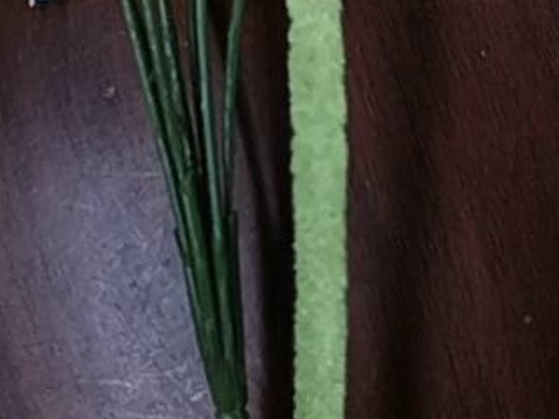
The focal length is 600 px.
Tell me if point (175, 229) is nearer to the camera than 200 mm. Yes
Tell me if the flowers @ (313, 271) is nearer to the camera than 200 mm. Yes
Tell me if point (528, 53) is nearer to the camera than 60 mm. No
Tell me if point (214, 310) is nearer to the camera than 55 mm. No
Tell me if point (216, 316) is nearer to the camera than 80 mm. No
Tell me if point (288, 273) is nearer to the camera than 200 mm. Yes
